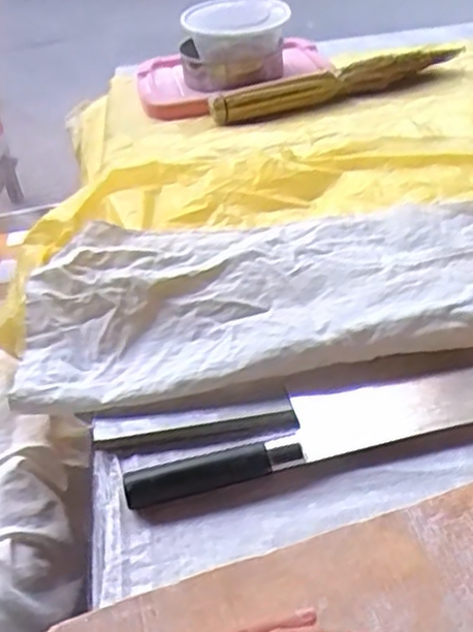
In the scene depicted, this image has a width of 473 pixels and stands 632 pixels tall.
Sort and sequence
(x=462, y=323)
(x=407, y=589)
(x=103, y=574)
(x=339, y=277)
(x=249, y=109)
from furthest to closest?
1. (x=249, y=109)
2. (x=339, y=277)
3. (x=462, y=323)
4. (x=103, y=574)
5. (x=407, y=589)

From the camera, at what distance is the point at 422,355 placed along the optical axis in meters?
0.54

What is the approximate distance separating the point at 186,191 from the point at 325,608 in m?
0.42

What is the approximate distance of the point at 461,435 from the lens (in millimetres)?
494

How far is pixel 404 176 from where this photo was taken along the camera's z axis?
27.63 inches

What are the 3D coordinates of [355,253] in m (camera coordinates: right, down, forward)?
(0.100, -0.053, 0.612)

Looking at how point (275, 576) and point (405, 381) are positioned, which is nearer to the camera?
point (275, 576)

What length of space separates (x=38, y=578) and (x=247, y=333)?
229 mm

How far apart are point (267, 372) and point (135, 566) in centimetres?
16.2

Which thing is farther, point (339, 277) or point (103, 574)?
point (339, 277)

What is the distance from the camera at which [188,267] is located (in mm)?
598

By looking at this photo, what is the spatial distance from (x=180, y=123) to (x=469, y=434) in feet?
1.95

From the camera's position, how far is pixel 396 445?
0.49 m

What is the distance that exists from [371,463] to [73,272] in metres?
0.28

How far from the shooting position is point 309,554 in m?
0.42

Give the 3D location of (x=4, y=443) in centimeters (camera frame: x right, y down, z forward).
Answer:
(-18.8, 10.3, 60.3)

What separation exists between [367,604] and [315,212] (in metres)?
0.37

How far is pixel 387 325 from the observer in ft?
1.74

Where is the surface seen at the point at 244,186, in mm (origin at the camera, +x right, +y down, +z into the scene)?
(7, -123, 690)

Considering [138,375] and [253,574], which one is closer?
[253,574]

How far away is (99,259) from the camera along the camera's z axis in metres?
0.60

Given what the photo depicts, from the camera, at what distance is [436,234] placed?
61.9cm

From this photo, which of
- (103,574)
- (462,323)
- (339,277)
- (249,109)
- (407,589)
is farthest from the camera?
(249,109)
